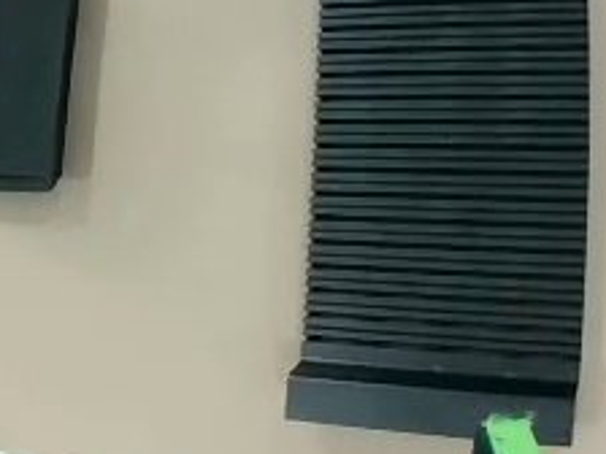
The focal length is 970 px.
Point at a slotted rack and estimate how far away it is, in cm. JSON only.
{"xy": [445, 63], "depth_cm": 60.1}
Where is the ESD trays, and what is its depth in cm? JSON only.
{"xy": [1, 68], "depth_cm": 77.3}
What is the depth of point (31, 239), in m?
0.74
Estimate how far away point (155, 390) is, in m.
0.69
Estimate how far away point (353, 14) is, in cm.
63.1
